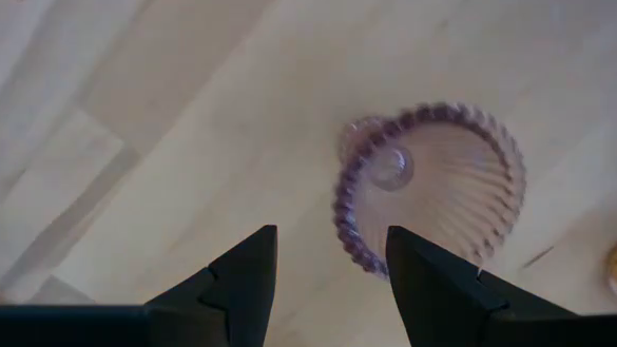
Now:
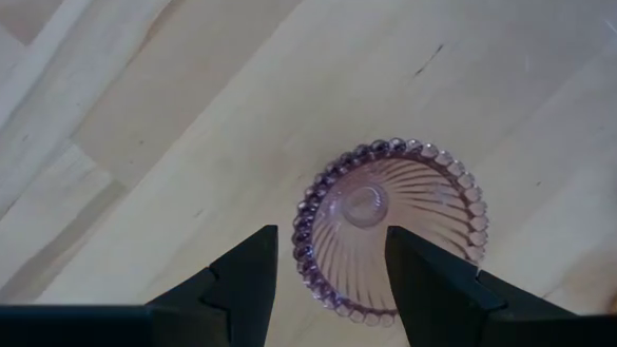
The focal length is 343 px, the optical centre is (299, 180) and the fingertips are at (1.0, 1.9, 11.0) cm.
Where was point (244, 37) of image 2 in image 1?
out of view
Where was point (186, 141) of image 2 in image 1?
[199, 104]
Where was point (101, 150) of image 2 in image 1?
[110, 115]
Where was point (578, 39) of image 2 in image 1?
out of view
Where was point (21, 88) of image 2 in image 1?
[19, 49]
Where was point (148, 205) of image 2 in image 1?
[163, 170]
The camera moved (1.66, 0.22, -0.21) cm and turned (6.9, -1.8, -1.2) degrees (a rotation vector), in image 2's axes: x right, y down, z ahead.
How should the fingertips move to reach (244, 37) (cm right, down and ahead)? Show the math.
Match in image 1: out of view, so can't triangulate
Depth ≈ 18.8 cm
Right of the camera = (x − centre x) × depth / focal length = (244 − 299) × 18.8 / 343 = -3.0 cm
Down from the camera = (y − centre y) × depth / focal length = (37 − 180) × 18.8 / 343 = -7.8 cm
Offset = (right, down, depth) − fingertips = (-3.0, -7.8, 18.8) − (1.0, 1.9, 11.0) = (-4.0, -9.7, 7.8) cm
Between the fingers? no
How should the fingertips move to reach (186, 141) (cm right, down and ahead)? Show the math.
Match in image 1: (199, 104)
Lens distortion: small
Without the rotation = (199, 104) rotated by (-6.9, 1.8, 1.2) degrees = (214, 145)
Disparity in x = 214 − 186 = 28 px
Pixels from centre = 214 − 299 = -85 px
Depth = (focal length × move right − pixels from centre × move ahead) / disparity = (343 × 1.66 − (-85) × (-0.21)) / 28 = (569.38 − 17.85) / 28 = 551.53 / 28 = 19.7 cm
Right of the camera = (x − centre x) × depth / focal length = (186 − 299) × 19.7 / 343 = -6.5 cm
Down from the camera = (y − centre y) × depth / focal length = (141 − 180) × 19.7 / 343 = -2.2 cm
Offset = (right, down, depth) − fingertips = (-6.5, -2.2, 19.7) − (1.0, 1.9, 11.0) = (-7.5, -4.1, 8.7) cm
Between the fingers? no
